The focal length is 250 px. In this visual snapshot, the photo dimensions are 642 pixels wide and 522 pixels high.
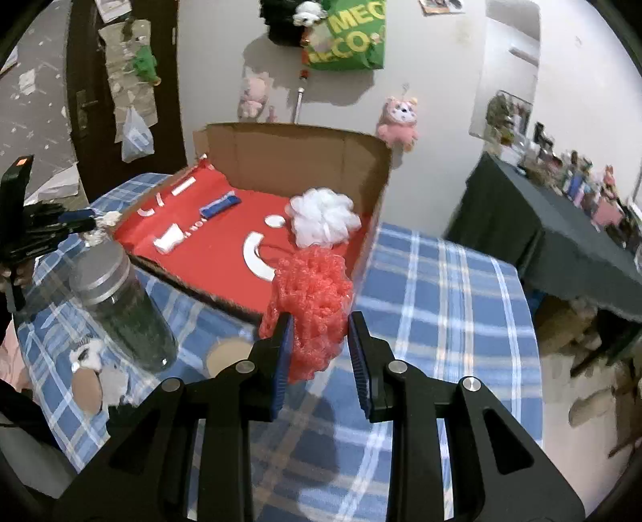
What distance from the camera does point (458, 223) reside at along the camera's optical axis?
111.8 centimetres

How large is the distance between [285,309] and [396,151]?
3.886 ft

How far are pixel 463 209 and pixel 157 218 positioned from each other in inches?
49.10

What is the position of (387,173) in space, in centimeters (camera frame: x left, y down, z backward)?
(-10.1, -12.1, -33.9)

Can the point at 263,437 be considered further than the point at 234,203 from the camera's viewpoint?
No

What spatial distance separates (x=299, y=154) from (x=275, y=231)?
0.456 feet

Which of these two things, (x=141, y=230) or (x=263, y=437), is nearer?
(x=263, y=437)

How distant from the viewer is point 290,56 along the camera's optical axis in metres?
0.94

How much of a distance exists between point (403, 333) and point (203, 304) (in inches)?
8.81

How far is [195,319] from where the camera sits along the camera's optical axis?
0.799ft

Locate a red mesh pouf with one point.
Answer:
(311, 297)

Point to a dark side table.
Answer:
(562, 233)

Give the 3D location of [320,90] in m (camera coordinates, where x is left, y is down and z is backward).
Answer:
(-0.009, -0.815, -1.025)

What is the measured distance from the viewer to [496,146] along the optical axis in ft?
2.73

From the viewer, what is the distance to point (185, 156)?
1556 mm

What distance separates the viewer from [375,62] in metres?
0.75

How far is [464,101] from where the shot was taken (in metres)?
0.81

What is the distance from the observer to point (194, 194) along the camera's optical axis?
1.347 feet

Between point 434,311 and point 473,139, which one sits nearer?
point 434,311
